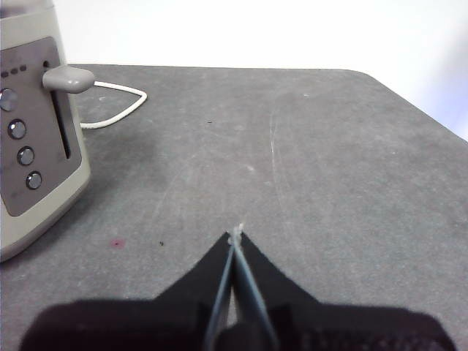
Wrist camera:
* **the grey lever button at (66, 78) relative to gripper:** 12.2 centimetres left, 5.1 centimetres up, 12.7 centimetres forward
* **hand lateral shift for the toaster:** 15.0 centimetres left
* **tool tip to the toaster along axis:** 12.3 centimetres
